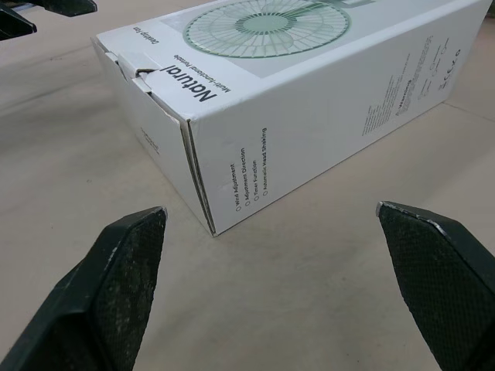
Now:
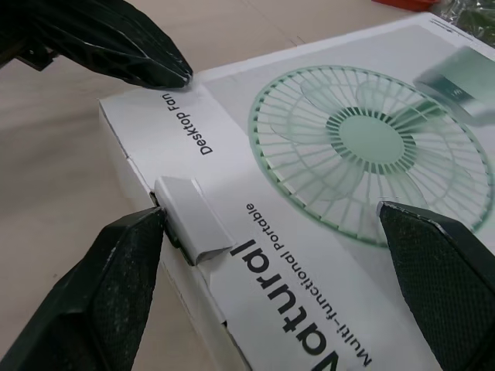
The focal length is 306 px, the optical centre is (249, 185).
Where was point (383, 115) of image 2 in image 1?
[278, 13]
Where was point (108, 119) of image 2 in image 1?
[99, 42]
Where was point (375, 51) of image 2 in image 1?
out of view
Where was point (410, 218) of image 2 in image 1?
on the gripper
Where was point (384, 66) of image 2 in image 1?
out of view
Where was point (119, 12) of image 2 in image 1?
out of view
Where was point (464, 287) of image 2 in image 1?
on the gripper
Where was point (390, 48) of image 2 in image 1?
out of view
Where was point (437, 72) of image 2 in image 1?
out of view
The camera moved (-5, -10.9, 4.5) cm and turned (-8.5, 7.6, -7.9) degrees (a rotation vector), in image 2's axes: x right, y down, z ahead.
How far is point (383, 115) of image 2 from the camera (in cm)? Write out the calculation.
In image 1: (278, 13)
Lens distortion: small
Without the rotation = (278, 13) rotated by (8.5, -7.6, 7.9) degrees = (267, -47)
Shift in y = -47 - 115 = -162 px
Pixels from centre = -47 - 185 = -232 px
Depth = (focal length × move down - pixels from centre × move ahead) / shift = (306 × (-10.9) - (-232) × 4.5) / (-162) = (-3335.4 - (-1044)) / (-162) = -2291.4 / (-162) = 14.1 cm
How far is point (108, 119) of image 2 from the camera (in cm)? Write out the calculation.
In image 1: (99, 42)
Lens distortion: small
Without the rotation = (99, 42) rotated by (8.5, -7.6, 7.9) degrees = (56, -59)
Shift in y = -59 - 119 = -178 px
Pixels from centre = -59 - 185 = -244 px
Depth = (focal length × move down - pixels from centre × move ahead) / shift = (306 × (-10.9) - (-244) × 4.5) / (-178) = (-3335.4 - (-1098)) / (-178) = -2237.4 / (-178) = 12.6 cm
